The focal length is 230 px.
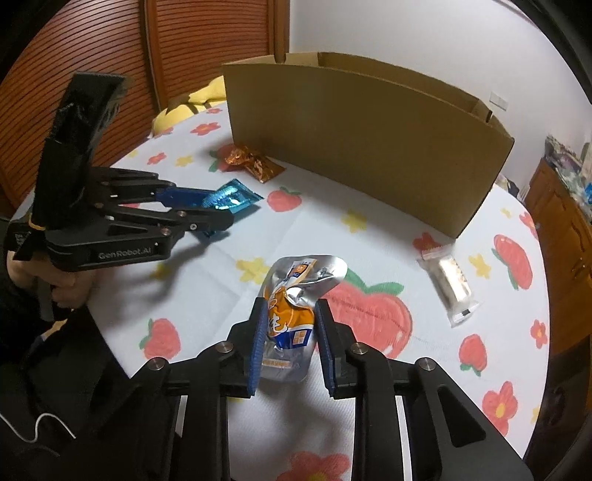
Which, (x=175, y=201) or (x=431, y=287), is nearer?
(x=431, y=287)

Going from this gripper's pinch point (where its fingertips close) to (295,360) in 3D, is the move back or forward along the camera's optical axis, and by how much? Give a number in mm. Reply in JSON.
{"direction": "back", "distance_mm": 31}

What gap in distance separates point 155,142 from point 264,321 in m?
0.392

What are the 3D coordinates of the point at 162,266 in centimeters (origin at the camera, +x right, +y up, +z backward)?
(-10.9, -1.8, -17.3)

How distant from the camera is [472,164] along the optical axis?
0.429 feet

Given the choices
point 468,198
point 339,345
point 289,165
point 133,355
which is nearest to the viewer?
point 339,345

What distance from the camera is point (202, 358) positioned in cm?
6.9

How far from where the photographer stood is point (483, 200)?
5.64 inches

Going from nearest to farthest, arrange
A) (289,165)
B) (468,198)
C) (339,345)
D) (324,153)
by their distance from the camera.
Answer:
(339,345) < (468,198) < (324,153) < (289,165)

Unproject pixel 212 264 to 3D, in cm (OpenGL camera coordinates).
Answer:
(-6.2, -1.6, -17.5)

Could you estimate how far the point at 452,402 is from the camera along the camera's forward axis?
0.145ft

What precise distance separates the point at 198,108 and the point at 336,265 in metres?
0.705

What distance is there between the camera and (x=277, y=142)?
0.806ft

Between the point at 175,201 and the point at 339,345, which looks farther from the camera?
the point at 175,201

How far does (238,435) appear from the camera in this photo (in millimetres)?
98

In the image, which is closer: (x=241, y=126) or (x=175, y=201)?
(x=175, y=201)

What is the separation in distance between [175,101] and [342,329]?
2.492 ft

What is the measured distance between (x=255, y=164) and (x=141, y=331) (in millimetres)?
202

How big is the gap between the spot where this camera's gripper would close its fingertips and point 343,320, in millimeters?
42

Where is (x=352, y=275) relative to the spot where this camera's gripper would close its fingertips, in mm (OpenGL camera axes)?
(46, 13, -40)

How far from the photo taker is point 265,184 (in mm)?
238

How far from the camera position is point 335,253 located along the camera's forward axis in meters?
0.182

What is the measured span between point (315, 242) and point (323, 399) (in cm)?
12.1

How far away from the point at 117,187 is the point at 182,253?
8.2cm

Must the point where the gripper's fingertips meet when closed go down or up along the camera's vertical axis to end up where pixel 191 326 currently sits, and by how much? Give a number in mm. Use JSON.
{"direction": "down", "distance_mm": 21}

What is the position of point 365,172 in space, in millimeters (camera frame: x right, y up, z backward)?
(74, 71, -209)

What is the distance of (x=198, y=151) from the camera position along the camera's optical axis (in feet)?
0.960
